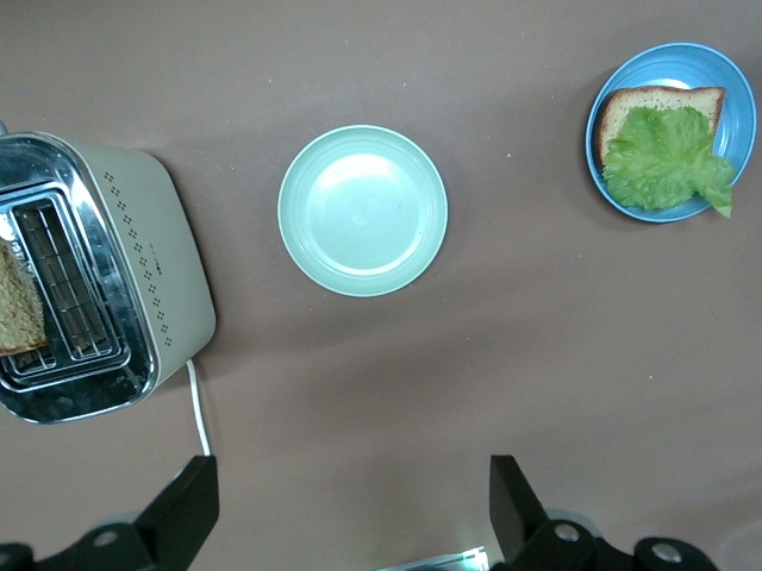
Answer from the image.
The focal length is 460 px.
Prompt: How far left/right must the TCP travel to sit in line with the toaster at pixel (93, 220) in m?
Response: Left: 0.232 m

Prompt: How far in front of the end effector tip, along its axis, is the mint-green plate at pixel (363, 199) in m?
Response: 0.403 m

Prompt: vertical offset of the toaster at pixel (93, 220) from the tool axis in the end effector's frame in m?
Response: Up: 0.101 m

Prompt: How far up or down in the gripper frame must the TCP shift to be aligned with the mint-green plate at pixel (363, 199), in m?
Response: Up: 0.137 m

